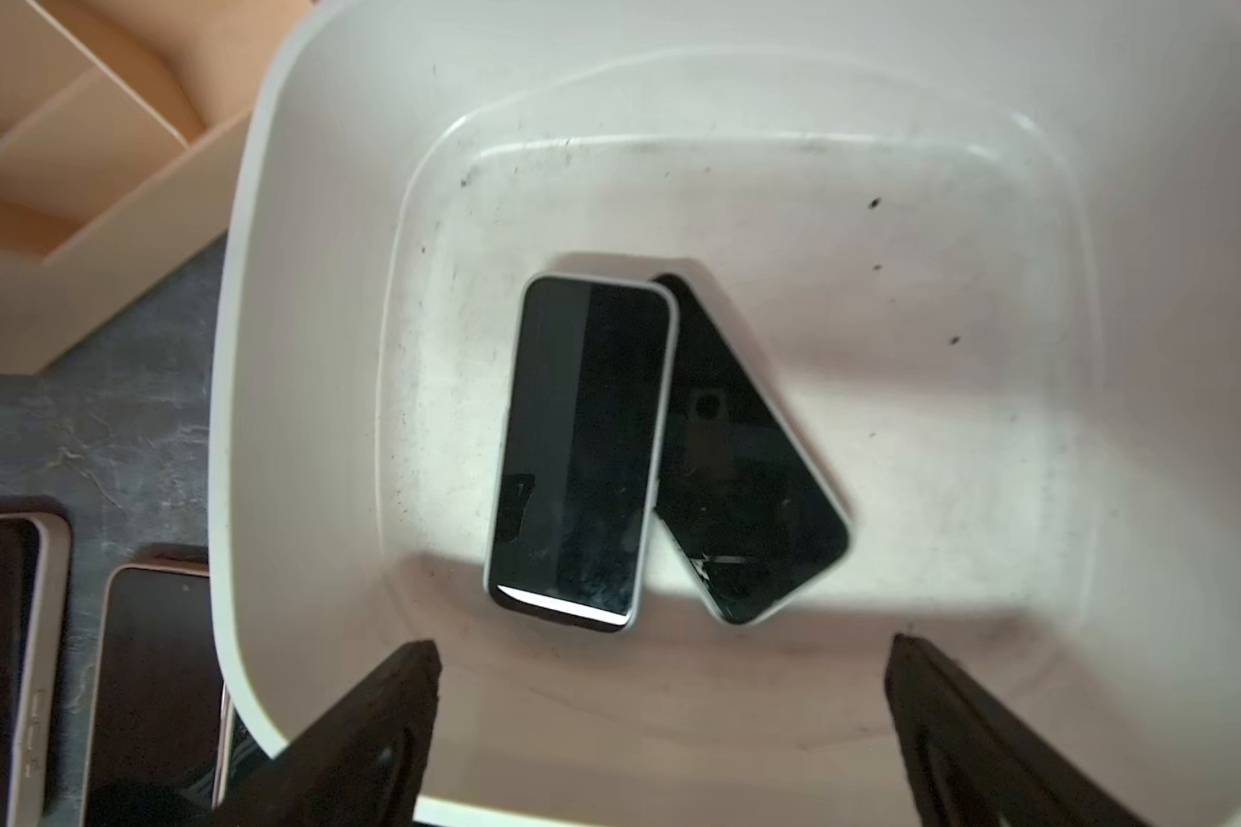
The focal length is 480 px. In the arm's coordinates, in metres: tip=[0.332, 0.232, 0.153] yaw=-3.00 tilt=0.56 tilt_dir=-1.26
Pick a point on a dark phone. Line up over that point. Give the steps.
Dark phone: pixel (159, 687)
Where the gripper would land: (688, 541)
Offset right in the image ≈ -0.268 m
Offset up in the image ≈ -0.076 m
Image right, in the arm's axes = (cos(yaw), sin(yaw)) = (cos(-3.00), sin(-3.00)) = (-0.990, -0.141)
Image up, in the arm's axes = (-sin(yaw), cos(yaw)) = (0.141, -0.990)
Move = offset right × image right + offset up × image up = -0.268 × (-0.990, -0.141) + (-0.076) × (0.141, -0.990) = (0.255, 0.113) m
Target = tip + move = (0.332, 0.232) + (0.255, 0.113) = (0.587, 0.345) m
Distance to move = √(0.255² + 0.113²) = 0.279 m
Lined up before moving (within 0.02 m)? 0.279 ≥ 0.02, so no
